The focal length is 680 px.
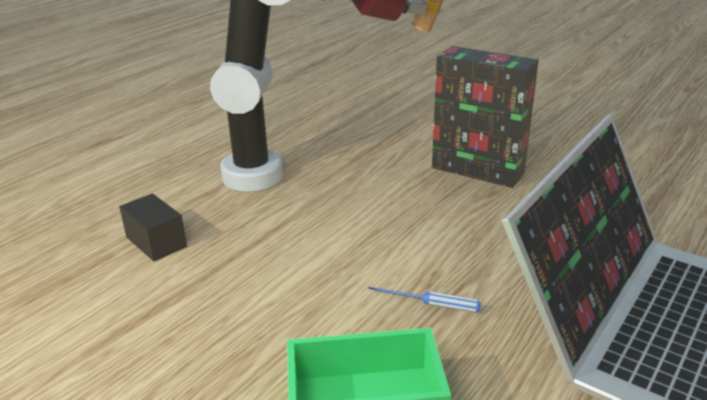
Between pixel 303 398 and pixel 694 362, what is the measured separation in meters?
0.439

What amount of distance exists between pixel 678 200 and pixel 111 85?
1.221 meters

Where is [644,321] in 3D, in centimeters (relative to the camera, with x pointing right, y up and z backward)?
(35.2, -14.7, -82.1)

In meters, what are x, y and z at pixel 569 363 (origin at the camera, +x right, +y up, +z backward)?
(0.237, -0.180, -0.743)

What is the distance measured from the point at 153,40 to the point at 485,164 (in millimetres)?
1131

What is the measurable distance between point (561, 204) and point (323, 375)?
1.107 ft

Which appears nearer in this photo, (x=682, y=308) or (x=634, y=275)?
(x=682, y=308)

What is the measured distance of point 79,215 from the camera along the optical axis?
3.551ft

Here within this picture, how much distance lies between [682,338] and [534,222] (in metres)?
0.240

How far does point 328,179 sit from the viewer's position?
1.168 meters

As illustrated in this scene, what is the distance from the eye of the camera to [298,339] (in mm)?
741

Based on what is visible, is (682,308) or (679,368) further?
(682,308)

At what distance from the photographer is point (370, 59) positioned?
1697 millimetres

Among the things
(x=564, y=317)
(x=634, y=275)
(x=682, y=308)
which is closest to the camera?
(x=564, y=317)

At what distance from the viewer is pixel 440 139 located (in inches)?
45.62

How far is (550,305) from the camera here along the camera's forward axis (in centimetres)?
73.3

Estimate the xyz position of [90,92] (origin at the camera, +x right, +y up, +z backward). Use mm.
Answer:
(-598, 244, -1539)

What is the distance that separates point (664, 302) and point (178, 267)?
0.648 meters

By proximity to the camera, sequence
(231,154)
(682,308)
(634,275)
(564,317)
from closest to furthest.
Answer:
(564,317)
(682,308)
(634,275)
(231,154)

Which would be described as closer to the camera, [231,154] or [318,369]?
[318,369]

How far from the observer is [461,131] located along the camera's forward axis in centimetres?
113.0

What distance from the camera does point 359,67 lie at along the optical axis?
5.417ft

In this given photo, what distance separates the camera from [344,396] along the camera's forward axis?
74.1cm
